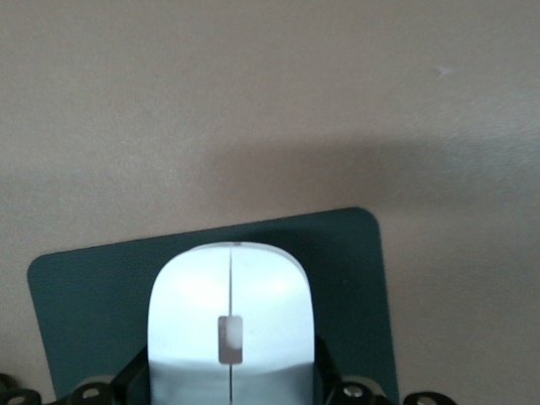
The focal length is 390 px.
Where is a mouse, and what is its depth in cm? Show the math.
Position in the image: (232, 313)
Opposite edges: (147, 349), (313, 349)
Size in pixels = 313 − 147 = 166 px
Real size ≈ 5.4 cm
Distance from the camera = focal length × real size / size in pixels = 390 × 5.4 / 166 = 12.7 cm
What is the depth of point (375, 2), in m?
0.166
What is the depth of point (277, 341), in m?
0.126
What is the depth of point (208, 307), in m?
0.124
